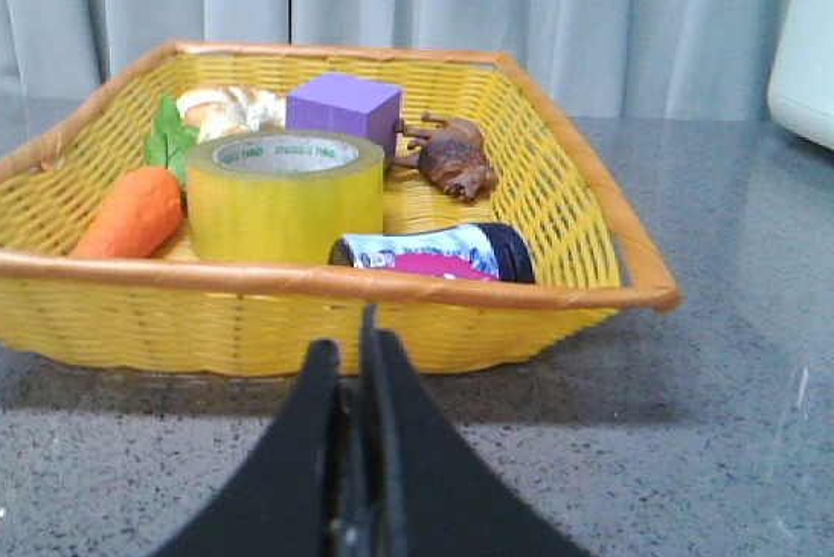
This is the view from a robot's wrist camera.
If this photo were mirrored left-to-right, would the toy carrot then appear to the left of the tape?
(A) no
(B) yes
A
In 'from the camera, the purple block at (334, 103) is on the ___ of the toy carrot', which option is incorrect, left or right?
(A) left
(B) right
A
In a mirrored, selfie-style preview of this shot, which way from the small bottle at (493, 251) is the tape: right or left?
(A) right
(B) left
A
